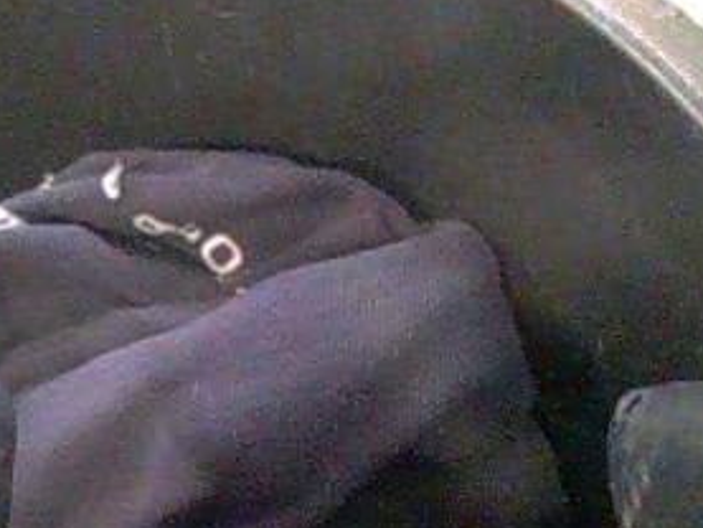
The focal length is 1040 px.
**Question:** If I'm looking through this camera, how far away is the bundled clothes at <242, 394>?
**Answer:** Roughly 6.4 in.

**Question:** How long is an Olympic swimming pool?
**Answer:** 50 metres

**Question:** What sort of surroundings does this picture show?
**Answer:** It shows a dark, plain interior with a paler curved edge at the upper right.

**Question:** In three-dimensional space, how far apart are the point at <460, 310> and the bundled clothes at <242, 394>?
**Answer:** Roughly 1.5 in.

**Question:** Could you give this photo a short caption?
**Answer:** Crumpled dark fabric with white markings

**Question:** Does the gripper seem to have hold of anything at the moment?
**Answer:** It doesn't clearly hold anything; the dark rounded tip at the lower right has a gap between it and the fabric.

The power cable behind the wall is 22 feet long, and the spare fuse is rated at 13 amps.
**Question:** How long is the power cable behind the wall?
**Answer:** The power cable behind the wall is 22 feet long.

